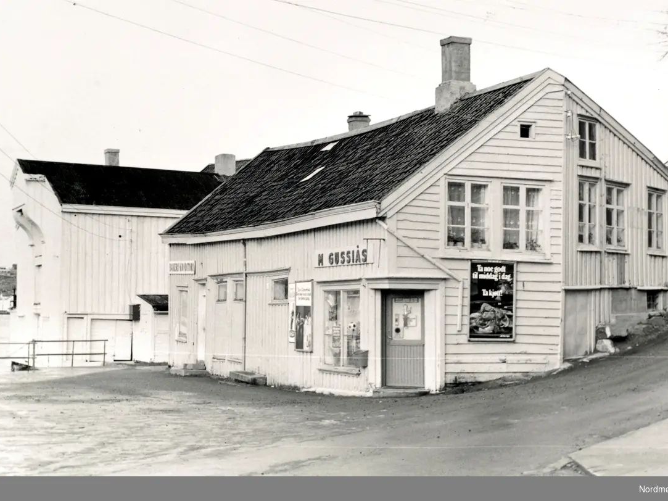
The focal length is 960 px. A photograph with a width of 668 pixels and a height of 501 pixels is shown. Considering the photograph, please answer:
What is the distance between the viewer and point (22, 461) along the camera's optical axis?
12.3 meters

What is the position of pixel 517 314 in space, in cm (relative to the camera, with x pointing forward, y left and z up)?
(2104, -404, -142)

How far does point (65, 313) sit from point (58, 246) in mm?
2872

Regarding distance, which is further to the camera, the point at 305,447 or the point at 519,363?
the point at 519,363

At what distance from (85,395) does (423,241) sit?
332 inches

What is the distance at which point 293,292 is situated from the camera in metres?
24.2

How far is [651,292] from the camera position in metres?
24.2

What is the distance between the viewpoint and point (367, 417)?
56.5 ft

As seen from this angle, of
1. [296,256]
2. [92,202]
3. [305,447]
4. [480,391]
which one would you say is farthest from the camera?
[92,202]

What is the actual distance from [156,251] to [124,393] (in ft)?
69.0

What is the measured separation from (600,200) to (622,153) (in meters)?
1.60

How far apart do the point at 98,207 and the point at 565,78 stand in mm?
25054

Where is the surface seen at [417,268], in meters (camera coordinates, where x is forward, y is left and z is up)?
(20.61, -1.81, -0.38)

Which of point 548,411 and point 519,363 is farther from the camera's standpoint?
point 519,363

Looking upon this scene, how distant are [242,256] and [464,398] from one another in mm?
10359

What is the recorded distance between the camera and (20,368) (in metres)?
36.2

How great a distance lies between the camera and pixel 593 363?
68.9ft

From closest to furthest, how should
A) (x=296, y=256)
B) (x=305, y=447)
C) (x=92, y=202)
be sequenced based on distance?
(x=305, y=447), (x=296, y=256), (x=92, y=202)

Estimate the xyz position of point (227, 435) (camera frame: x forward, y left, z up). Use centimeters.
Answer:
(1494, 166, -289)

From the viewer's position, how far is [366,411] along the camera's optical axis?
18.1 m

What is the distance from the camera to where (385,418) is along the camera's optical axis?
1681 cm

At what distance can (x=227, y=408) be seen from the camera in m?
19.1

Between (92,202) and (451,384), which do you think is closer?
(451,384)
